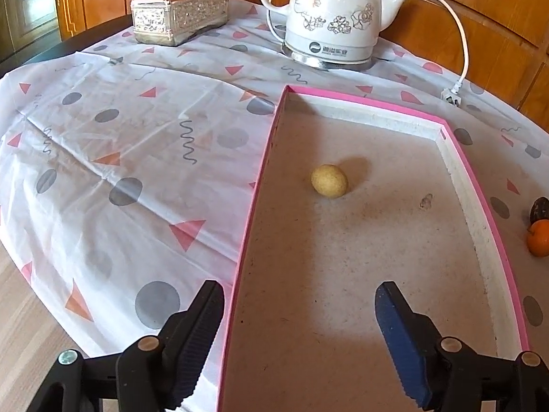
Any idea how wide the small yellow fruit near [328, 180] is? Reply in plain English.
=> Around 27 millimeters, I'd say.
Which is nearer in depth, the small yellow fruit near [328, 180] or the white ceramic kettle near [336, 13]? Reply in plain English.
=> Pretty sure it's the small yellow fruit.
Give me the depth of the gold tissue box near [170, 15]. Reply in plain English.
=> The gold tissue box near [170, 15] sits about 373 millimeters away.
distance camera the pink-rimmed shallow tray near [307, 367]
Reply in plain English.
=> I'd say 144 millimeters.
